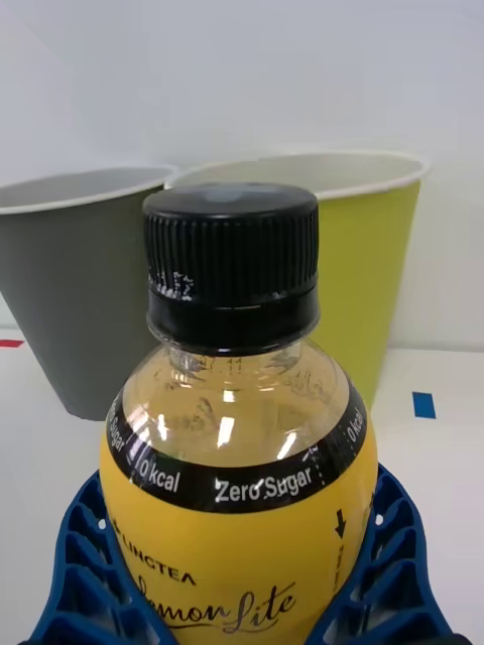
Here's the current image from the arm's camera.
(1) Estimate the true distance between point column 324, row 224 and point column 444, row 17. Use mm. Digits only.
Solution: 237
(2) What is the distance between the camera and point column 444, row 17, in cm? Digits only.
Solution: 32
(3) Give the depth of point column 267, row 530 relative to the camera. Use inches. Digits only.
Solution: 3
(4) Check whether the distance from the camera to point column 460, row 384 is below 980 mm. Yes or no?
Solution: yes
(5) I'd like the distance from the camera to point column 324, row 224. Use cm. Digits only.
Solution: 24
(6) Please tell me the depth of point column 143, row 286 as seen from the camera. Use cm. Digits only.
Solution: 35
